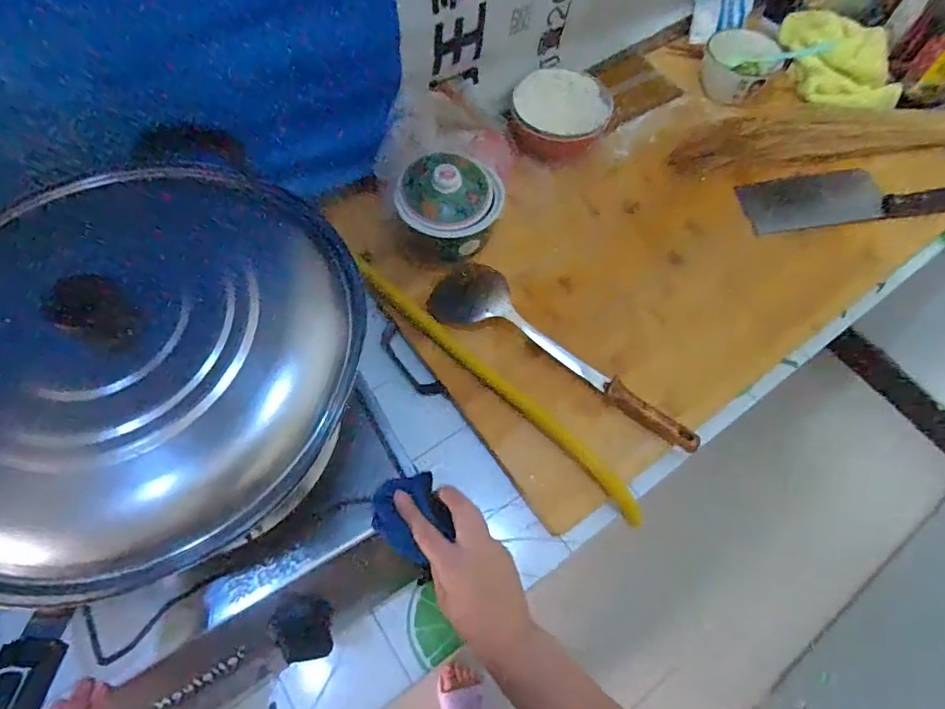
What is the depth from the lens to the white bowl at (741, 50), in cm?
82.5
